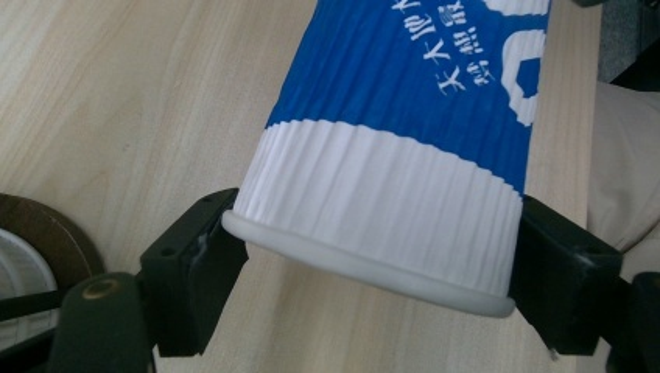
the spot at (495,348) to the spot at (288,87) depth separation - 9.3cm
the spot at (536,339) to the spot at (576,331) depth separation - 9.4cm
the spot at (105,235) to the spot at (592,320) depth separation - 8.7cm
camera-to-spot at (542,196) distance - 17.4cm
